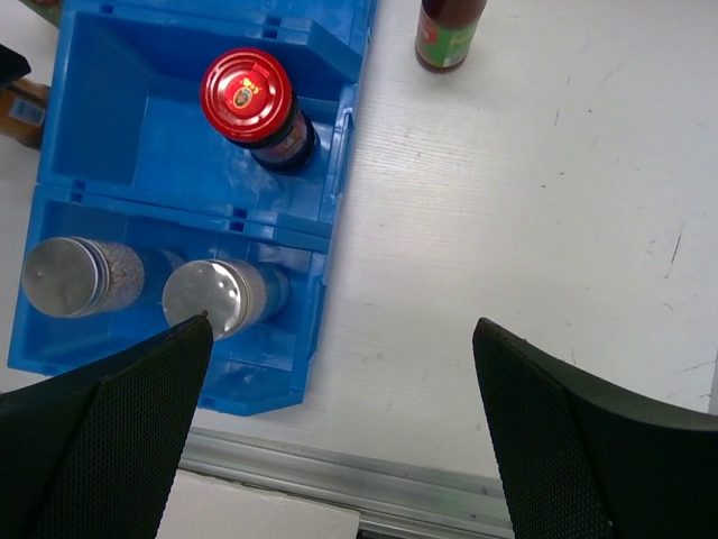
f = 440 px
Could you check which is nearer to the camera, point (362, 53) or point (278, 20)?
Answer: point (278, 20)
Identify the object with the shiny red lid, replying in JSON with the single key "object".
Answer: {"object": "jar"}
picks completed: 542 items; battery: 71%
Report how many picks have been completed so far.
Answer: 542 items
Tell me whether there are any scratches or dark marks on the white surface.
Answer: Yes, there are.
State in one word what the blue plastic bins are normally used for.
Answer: Storage
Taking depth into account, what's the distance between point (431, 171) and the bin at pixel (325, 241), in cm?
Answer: 13.8
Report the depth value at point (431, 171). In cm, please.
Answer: 44.4
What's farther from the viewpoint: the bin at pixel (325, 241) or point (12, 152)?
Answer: point (12, 152)
